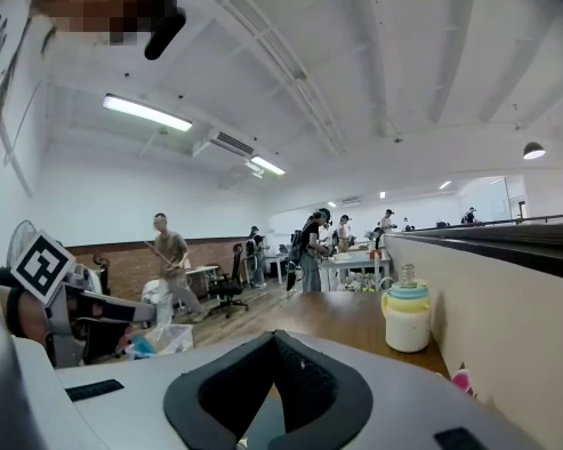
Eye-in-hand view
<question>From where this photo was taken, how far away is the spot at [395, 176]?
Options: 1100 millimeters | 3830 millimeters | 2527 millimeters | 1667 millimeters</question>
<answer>3830 millimeters</answer>
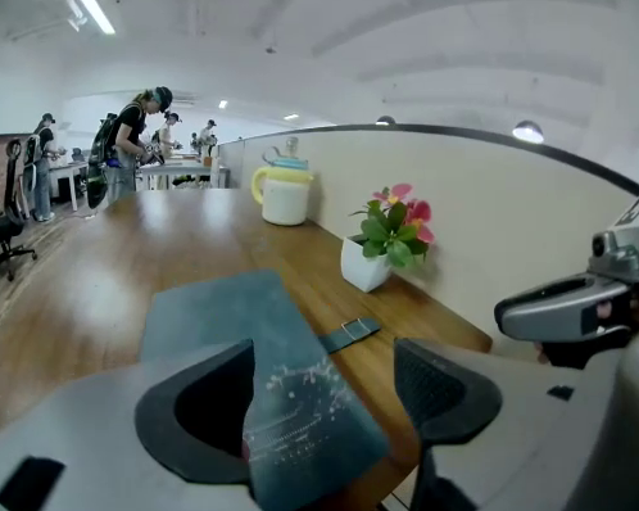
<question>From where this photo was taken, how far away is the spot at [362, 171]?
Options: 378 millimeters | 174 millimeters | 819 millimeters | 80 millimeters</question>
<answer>378 millimeters</answer>
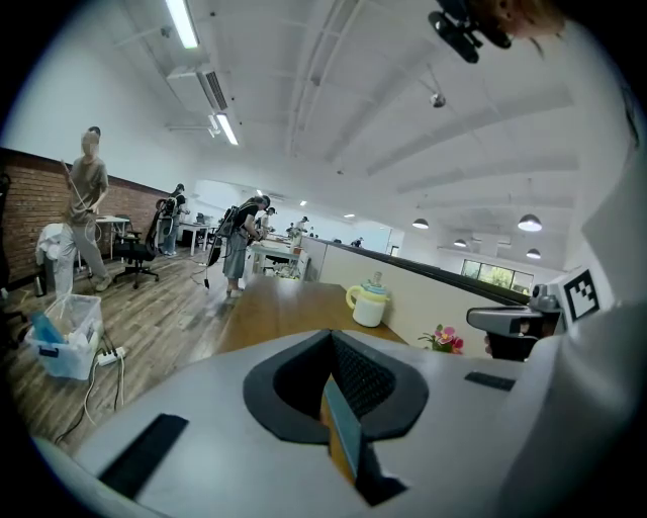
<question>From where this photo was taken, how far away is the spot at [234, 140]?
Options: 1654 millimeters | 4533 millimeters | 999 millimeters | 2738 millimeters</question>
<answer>2738 millimeters</answer>
